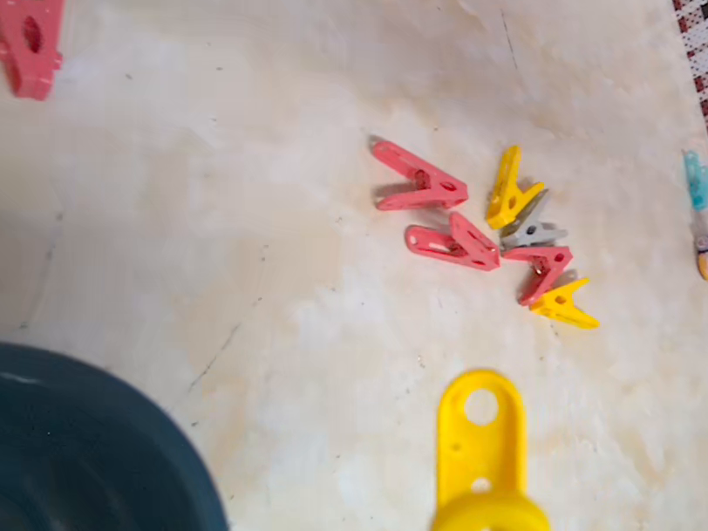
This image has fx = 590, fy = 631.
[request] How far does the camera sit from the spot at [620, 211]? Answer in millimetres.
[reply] 413mm, roughly.
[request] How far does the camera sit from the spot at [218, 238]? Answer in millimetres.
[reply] 228mm, roughly.
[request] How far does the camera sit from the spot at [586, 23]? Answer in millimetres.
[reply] 463mm, roughly.
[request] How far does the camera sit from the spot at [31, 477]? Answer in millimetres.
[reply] 172mm, roughly.
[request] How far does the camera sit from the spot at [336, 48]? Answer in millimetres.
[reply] 288mm, roughly.
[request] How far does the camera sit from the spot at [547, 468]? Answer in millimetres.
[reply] 296mm, roughly.
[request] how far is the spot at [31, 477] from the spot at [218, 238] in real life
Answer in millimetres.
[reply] Close to 89mm.
